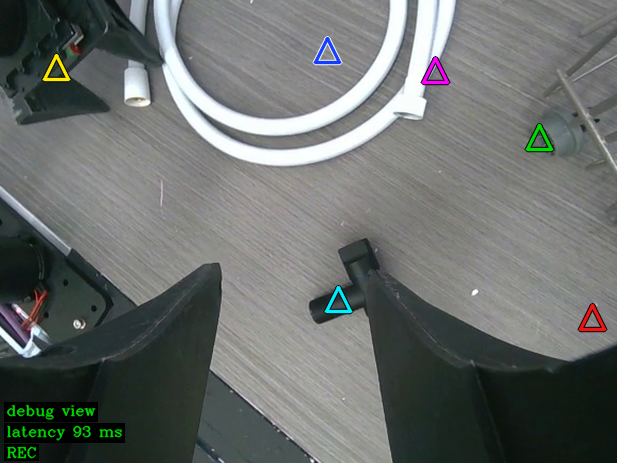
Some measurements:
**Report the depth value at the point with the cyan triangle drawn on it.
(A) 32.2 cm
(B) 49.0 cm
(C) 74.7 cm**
(A) 32.2 cm

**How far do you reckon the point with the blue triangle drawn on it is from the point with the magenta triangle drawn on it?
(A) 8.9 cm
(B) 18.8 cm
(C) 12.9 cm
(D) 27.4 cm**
(A) 8.9 cm

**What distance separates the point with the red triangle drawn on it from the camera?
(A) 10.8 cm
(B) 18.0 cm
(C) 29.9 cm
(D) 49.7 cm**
(C) 29.9 cm

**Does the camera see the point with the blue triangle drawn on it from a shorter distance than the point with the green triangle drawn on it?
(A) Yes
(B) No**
(B) No

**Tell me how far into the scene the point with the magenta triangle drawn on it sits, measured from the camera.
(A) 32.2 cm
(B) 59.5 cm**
(A) 32.2 cm

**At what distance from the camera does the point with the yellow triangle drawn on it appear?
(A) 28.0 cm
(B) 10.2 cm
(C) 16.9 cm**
(A) 28.0 cm

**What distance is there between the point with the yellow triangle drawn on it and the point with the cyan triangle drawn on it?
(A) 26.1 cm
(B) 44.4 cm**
(A) 26.1 cm

